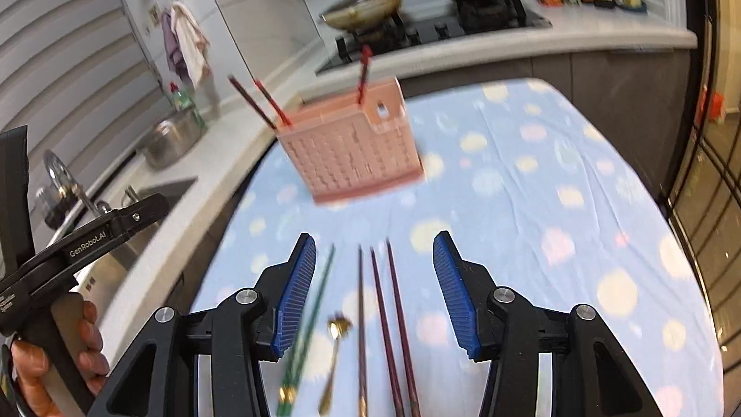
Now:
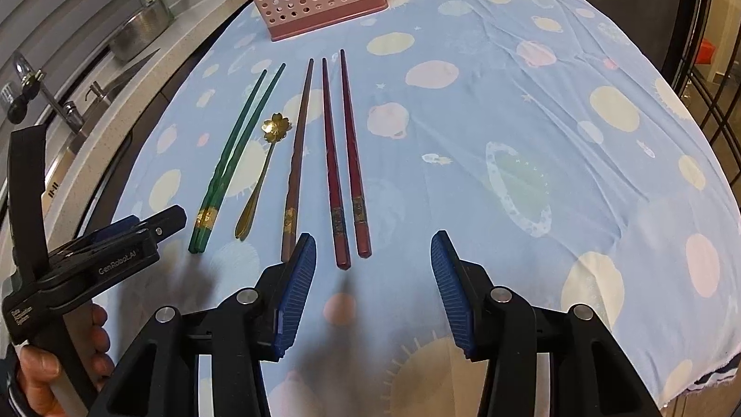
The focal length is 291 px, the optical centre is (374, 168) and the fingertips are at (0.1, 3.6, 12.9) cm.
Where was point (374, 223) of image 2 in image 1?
out of view
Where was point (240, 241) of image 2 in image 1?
out of view
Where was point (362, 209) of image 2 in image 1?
[417, 405]
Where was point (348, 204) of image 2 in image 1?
[406, 402]
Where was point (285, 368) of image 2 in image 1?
out of view
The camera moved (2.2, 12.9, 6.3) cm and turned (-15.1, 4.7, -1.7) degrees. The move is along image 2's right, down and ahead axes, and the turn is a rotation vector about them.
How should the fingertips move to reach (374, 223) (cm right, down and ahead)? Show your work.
Same point in image 1: out of view, so can't triangulate
Depth by eye ≈ 17.7 cm
Right of the camera = (x - centre x) * depth / focal length = (374 - 374) * 17.7 / 291 = 0.0 cm
Down from the camera = (y - centre y) * depth / focal length = (223 - 168) * 17.7 / 291 = 3.3 cm
From the fingertips = (right, down, depth) - fingertips = (0.0, 3.3, 17.7) - (0.1, 3.6, 12.9) = (-0.1, -0.3, 4.8) cm
Would the fingertips close on that exact spot? no
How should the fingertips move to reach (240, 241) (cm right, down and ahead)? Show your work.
Same point in image 1: out of view, so can't triangulate
Depth by eye ≈ 19.3 cm
Right of the camera ≈ -9.9 cm
Down from the camera ≈ 5.4 cm
From the fingertips = (right, down, depth) - fingertips = (-9.9, 5.4, 19.3) - (0.1, 3.6, 12.9) = (-10.0, 1.8, 6.4) cm
Would the fingertips close on that exact spot? no
